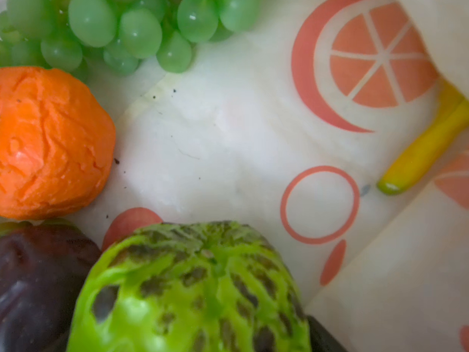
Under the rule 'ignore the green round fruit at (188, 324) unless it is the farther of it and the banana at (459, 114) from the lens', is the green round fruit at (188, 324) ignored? yes
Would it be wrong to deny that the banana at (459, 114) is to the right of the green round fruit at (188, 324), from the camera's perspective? yes
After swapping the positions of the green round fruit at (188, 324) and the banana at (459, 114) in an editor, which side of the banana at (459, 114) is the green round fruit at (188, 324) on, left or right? right
